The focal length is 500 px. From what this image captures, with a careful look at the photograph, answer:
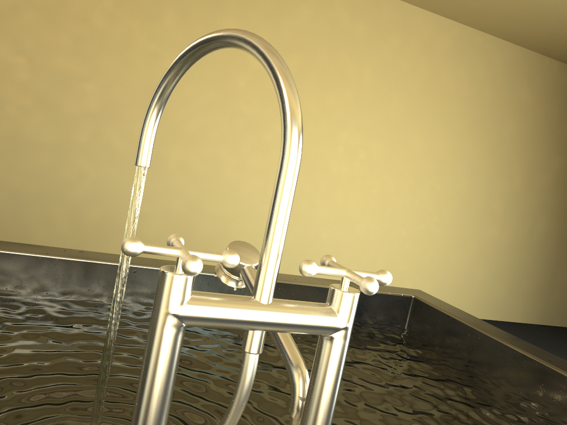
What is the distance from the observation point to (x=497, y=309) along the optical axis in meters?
5.06

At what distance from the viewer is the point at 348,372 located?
1183 mm

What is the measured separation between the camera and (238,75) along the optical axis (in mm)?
3741

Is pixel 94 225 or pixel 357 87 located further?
pixel 357 87

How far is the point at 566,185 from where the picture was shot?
5142 millimetres

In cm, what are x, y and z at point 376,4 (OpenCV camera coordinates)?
(77, -171, 406)

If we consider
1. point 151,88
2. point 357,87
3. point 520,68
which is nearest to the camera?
point 151,88

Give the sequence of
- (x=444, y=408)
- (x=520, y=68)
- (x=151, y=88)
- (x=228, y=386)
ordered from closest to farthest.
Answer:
(x=228, y=386), (x=444, y=408), (x=151, y=88), (x=520, y=68)

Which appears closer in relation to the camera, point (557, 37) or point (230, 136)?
point (230, 136)

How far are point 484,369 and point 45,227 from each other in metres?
3.04

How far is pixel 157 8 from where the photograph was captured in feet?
11.4

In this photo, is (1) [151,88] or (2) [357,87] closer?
(1) [151,88]

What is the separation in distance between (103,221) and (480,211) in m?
3.42

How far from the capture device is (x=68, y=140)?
340cm

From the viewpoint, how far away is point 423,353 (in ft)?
4.73

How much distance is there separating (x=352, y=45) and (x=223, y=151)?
138cm

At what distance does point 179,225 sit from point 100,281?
248 centimetres

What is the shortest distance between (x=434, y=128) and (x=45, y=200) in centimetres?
324

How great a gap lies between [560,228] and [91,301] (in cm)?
519

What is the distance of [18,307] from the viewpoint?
3.83ft

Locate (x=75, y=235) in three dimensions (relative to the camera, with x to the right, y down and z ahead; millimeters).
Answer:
(-1469, 165, 3506)

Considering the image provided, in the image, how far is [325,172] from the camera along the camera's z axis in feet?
13.6

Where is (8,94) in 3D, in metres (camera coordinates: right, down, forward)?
(-1.80, -0.77, 3.22)
